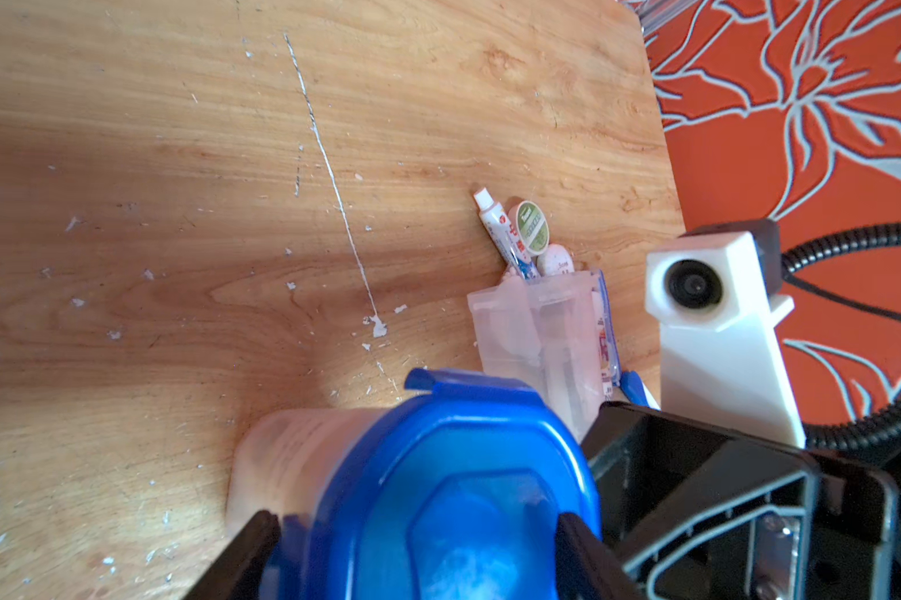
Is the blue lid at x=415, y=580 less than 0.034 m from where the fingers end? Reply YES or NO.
YES
